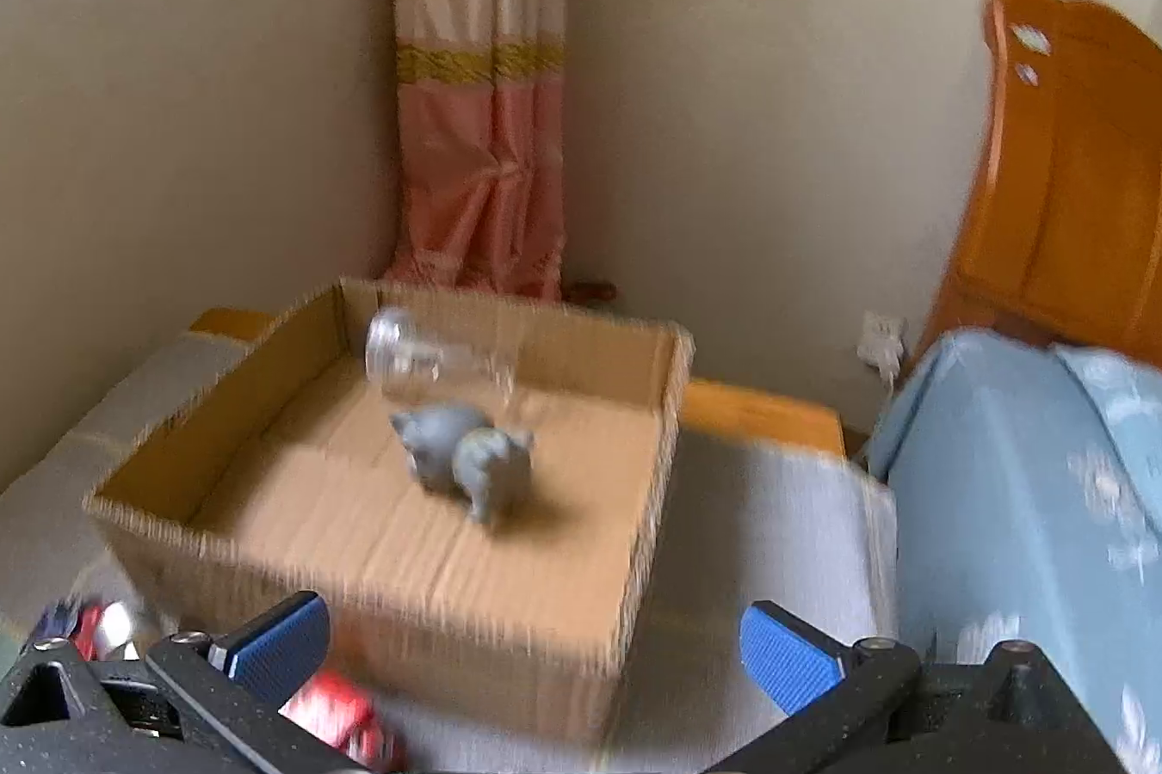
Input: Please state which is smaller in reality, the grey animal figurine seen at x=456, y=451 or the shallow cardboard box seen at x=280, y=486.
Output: The grey animal figurine.
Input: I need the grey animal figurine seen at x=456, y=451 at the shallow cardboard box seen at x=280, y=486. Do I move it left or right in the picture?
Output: Left.
